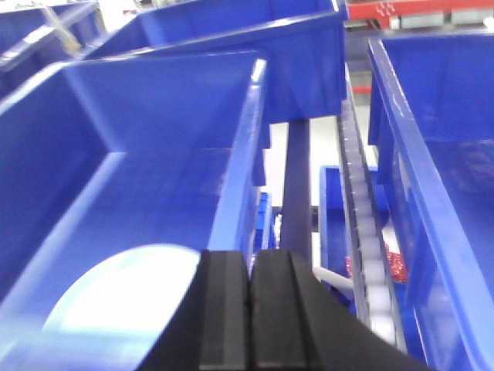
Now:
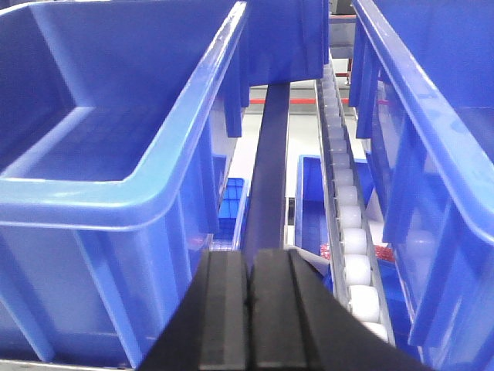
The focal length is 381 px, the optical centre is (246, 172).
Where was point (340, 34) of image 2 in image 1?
[357, 48]
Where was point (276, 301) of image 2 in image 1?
on the gripper
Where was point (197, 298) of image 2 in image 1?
on the gripper
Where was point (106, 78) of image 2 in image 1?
[136, 125]
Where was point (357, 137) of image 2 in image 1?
[378, 179]
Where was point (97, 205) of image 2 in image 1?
hidden
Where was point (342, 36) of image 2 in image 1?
[359, 50]
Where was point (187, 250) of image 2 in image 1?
hidden
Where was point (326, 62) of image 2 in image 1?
[345, 98]
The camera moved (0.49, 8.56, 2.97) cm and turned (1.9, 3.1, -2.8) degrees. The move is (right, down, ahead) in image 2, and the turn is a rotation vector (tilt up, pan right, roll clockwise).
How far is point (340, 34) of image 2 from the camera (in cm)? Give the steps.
Same point in image 1: (357, 48)
Lens distortion: small
Without the rotation = (357, 48) rotated by (-1.9, -3.1, 2.8) degrees = (339, 68)
Parallax in y = 68 - 34 = 34 px
Pixels from centre = 68 - 172 = -104 px
Depth = (focal length · move down - pixels from centre · move ahead) / parallax = (381 · 8.56 - (-104) · 2.97) / 34 = (3261.36 - (-308.88)) / 34 = 3570.24 / 34 = 105.0 cm
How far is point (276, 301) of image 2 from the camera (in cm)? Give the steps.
Same point in image 1: it moves with the camera, so can't triangulate
Depth ≈ 8.9 cm
